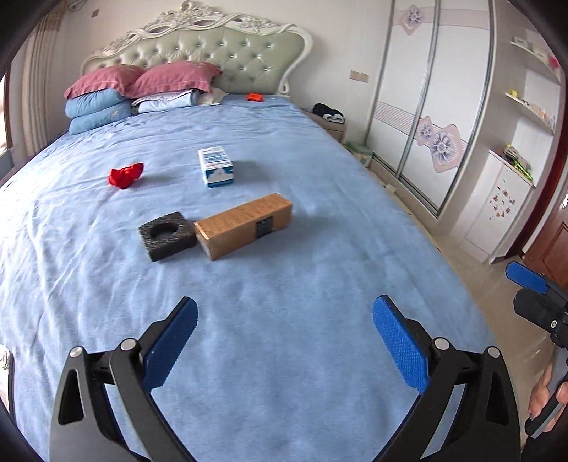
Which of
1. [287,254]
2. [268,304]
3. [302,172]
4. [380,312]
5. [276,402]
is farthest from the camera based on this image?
[302,172]

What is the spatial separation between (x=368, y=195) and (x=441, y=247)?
3.889 feet

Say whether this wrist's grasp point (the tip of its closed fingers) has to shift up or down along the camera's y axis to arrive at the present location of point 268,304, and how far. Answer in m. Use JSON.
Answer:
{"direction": "down", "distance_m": 0.032}

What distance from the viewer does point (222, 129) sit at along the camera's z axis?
0.676 metres

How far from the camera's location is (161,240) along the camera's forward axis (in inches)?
9.23

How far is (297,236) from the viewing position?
30.0 centimetres

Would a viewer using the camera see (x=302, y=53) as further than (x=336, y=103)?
No

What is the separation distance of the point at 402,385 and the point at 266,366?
131 mm

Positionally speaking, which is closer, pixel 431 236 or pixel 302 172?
pixel 302 172

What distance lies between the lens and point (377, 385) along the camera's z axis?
5.96 inches

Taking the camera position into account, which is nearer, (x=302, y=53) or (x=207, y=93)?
(x=207, y=93)

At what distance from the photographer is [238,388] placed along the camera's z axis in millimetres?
145

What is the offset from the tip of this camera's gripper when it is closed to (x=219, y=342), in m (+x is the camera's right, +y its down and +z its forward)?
(-0.058, 0.059, 0.043)

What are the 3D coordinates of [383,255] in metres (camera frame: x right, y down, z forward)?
(0.142, 0.025, 0.293)

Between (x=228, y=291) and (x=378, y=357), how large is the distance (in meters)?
0.166

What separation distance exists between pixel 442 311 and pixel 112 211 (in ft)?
1.773

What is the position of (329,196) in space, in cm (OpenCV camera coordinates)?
(8.2, -7.6, 39.7)

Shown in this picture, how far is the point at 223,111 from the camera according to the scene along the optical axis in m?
0.968

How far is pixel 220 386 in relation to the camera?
5.65 inches

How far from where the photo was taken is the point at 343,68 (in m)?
1.518

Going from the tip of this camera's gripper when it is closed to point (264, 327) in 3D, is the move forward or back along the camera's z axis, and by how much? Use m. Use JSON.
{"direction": "forward", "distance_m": 0.061}

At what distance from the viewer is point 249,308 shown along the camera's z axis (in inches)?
8.09

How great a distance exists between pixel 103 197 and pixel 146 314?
0.319 m

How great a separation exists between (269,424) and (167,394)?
0.087m

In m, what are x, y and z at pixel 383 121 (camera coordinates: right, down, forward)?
(0.924, -1.085, 1.690)

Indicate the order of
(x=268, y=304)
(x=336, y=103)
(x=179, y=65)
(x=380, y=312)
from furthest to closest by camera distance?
(x=336, y=103), (x=179, y=65), (x=268, y=304), (x=380, y=312)

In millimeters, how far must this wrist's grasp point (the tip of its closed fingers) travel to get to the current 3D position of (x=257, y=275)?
113
